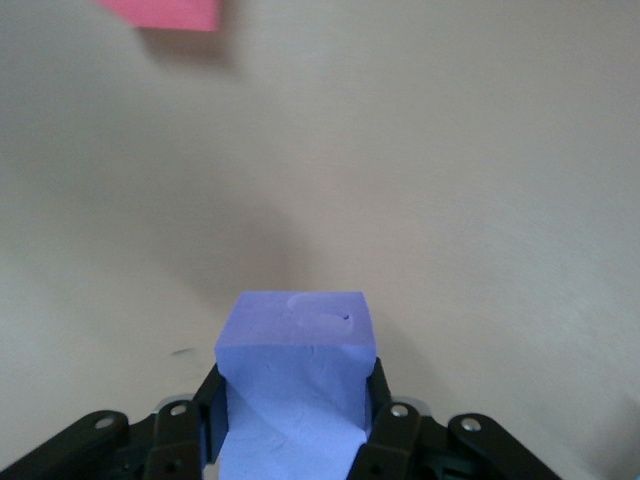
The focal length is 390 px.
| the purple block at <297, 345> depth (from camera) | 5.2 inches |
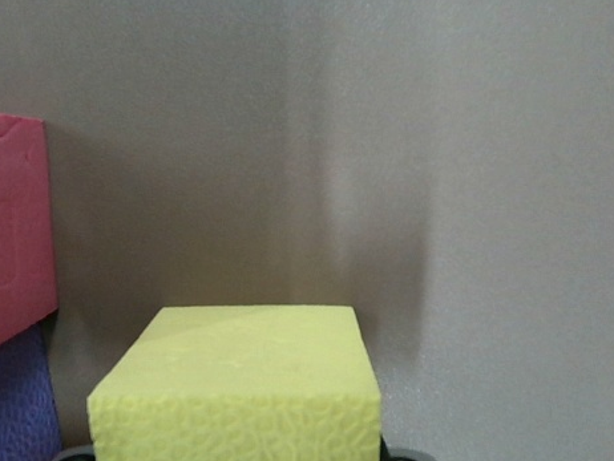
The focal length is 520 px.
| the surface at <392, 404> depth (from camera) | 6.5 inches |
